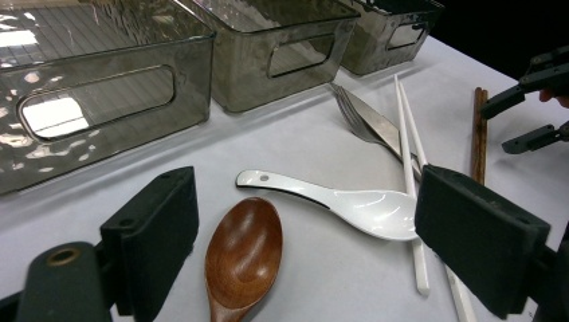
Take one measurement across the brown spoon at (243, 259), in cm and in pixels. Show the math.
True size ≈ 4.1 cm
Edges: (205, 259), (279, 259)
Size in pixels = 279 - 205 = 74 px
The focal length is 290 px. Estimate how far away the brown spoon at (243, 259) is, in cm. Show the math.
Depth = focal length × true size / size in pixels = 290 × 4.1 / 74 = 16.1 cm
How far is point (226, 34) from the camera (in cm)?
21.0
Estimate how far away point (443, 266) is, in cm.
19.9
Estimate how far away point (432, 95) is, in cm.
37.0
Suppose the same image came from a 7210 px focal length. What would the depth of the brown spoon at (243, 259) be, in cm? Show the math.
Depth = focal length × true size / size in pixels = 7210 × 4.1 / 74 = 399.5 cm
